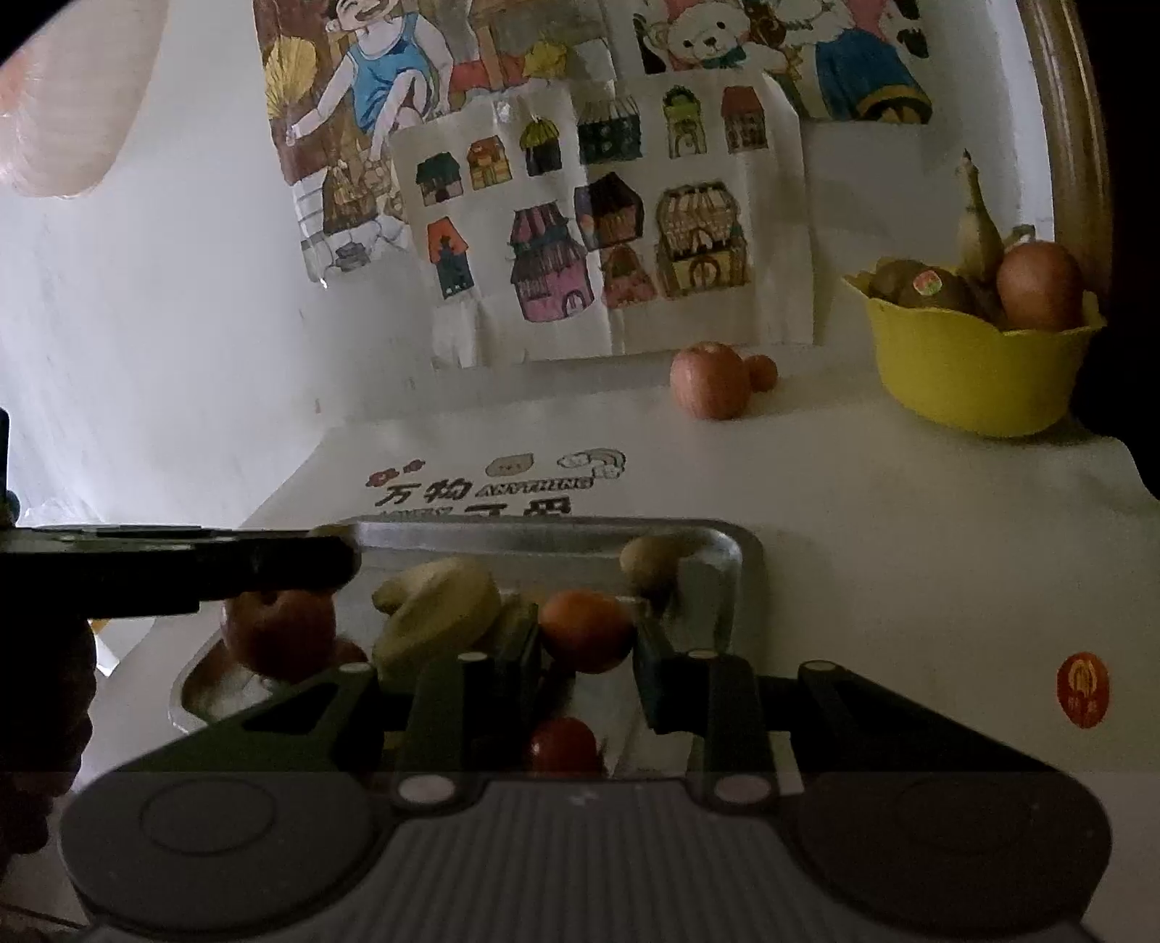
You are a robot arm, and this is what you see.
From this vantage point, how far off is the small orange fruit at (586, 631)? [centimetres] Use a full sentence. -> The camera is separated from the small orange fruit at (586, 631) by 13.1 cm.
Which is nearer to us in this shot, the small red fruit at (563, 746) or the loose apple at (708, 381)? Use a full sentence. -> Depth-wise, of the small red fruit at (563, 746) and the loose apple at (708, 381), the nearer is the small red fruit.
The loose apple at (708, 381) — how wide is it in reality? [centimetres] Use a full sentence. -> The estimated width of the loose apple at (708, 381) is 6.3 cm.
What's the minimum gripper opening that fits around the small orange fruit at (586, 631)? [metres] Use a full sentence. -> A grasp on the small orange fruit at (586, 631) requires a jaw opening of about 0.023 m.
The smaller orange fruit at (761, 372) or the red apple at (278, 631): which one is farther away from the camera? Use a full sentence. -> Depth comparison of the smaller orange fruit at (761, 372) and the red apple at (278, 631): the farther is the smaller orange fruit.
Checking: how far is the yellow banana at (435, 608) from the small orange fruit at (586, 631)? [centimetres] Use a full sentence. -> The Euclidean distance from the yellow banana at (435, 608) to the small orange fruit at (586, 631) measures 8.6 cm.
